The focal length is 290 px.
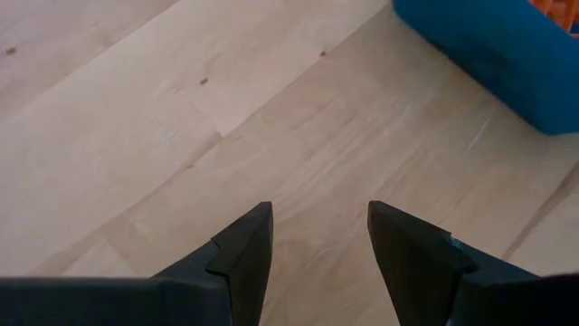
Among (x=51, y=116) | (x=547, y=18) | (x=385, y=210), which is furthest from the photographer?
(x=51, y=116)

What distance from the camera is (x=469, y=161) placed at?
21.1cm

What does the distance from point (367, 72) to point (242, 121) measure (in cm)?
9.7

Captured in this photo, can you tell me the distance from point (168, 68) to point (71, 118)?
6.6cm

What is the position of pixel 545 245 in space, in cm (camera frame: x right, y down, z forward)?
(18.3, 5.7, 20.9)

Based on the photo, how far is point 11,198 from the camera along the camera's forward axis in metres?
0.168

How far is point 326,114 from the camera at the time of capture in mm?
202

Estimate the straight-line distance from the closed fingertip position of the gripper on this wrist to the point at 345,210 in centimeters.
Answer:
8.8

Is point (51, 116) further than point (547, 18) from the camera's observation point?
Yes

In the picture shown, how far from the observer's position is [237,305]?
0.209 ft

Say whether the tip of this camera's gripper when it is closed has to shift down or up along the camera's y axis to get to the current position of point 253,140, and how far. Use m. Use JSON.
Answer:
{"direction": "up", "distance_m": 0.036}

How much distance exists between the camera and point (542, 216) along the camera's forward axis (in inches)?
8.37

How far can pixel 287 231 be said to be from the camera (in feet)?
0.612

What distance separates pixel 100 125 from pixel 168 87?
47mm

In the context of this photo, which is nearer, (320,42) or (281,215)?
(281,215)

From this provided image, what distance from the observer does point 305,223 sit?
0.620ft

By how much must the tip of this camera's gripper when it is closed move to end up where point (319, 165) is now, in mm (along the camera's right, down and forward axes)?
(8, -20, 86)

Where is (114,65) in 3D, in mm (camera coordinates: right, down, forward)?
(-115, -65, 187)

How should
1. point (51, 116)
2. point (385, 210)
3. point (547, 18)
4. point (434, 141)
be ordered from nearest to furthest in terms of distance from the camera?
point (385, 210)
point (547, 18)
point (51, 116)
point (434, 141)

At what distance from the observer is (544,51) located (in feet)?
0.553

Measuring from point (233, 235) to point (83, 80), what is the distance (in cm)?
17.5

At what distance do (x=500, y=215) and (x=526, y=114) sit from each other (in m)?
0.078

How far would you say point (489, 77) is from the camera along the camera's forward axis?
8.26 inches

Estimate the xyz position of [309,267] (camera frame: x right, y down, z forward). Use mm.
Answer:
(11, 64, 185)

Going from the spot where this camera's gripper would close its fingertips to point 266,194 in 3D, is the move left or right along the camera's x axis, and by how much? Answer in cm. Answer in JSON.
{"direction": "left", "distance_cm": 2.6}

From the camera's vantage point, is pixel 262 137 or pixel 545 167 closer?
pixel 262 137

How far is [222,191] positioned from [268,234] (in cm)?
9.8
